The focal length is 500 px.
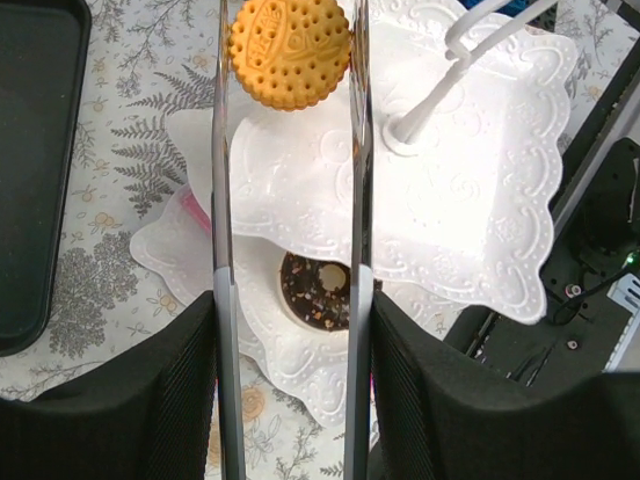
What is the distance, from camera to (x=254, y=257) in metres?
0.322

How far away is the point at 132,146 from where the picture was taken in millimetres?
465

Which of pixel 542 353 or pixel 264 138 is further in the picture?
pixel 542 353

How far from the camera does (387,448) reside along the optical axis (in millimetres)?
116

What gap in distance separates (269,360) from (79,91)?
1.033 feet

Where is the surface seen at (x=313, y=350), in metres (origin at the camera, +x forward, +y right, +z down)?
(0.320, -0.004, 0.071)

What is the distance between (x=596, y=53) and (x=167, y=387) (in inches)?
25.48

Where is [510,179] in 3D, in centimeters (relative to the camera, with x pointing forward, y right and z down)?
(23.5, 8.9, -2.9)

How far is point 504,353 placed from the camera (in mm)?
494

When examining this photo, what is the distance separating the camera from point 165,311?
44.7 centimetres

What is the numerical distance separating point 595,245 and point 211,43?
0.440m

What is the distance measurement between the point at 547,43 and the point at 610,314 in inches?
14.41

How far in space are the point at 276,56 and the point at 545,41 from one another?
15.1cm

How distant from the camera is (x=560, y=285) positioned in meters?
0.507

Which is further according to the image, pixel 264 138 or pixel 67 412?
pixel 264 138

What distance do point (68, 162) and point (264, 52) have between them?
0.329 metres

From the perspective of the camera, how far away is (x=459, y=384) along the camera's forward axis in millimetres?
79

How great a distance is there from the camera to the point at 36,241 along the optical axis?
17.15 inches

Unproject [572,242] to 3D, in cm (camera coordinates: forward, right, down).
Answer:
(51.7, 25.8, 0.3)

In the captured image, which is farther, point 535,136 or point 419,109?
point 535,136

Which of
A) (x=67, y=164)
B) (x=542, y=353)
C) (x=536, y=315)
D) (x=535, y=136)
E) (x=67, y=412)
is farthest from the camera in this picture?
(x=542, y=353)

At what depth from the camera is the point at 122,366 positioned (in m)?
0.087

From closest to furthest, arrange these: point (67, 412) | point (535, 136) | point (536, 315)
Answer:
point (67, 412) → point (536, 315) → point (535, 136)
